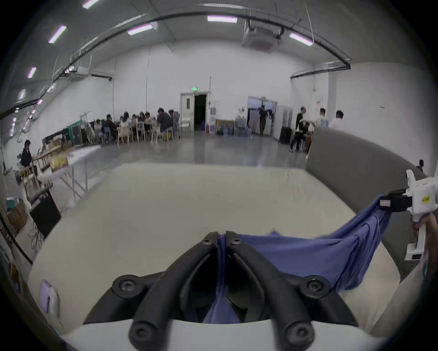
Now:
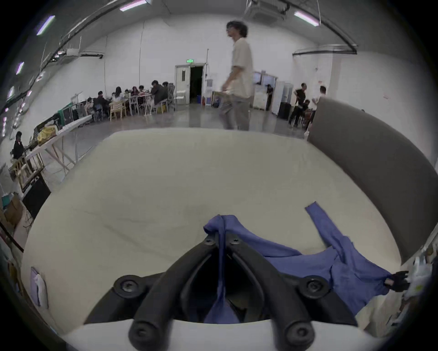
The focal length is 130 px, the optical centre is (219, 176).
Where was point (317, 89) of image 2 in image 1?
[316, 110]
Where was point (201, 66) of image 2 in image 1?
[205, 95]
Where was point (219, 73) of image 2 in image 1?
[221, 101]
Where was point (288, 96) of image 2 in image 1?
[289, 120]
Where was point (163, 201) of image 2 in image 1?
[168, 240]
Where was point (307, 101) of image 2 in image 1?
[307, 123]
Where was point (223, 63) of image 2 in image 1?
[225, 91]
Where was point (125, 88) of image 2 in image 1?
[132, 113]
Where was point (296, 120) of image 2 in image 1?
[297, 144]
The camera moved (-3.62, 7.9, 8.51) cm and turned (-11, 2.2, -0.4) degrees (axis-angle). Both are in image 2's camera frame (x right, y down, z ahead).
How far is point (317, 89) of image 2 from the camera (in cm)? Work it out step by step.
In image 1: (316, 110)
Lens distortion: too large to triangulate
Depth ≈ 495.4 cm
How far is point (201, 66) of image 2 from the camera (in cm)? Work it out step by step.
In image 1: (205, 95)
Lens distortion: too large to triangulate
Depth ≈ 483.5 cm
